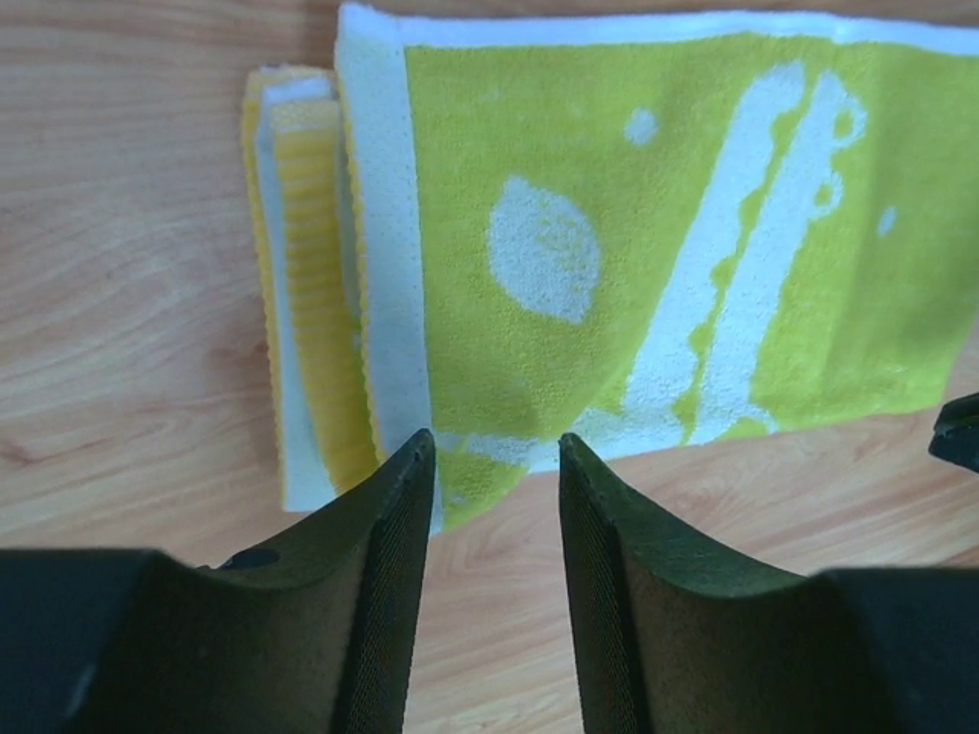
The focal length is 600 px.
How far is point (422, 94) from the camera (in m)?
0.141
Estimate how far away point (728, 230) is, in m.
0.177
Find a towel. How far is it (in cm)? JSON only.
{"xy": [291, 115], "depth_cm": 13.5}
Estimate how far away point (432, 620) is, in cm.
22.2
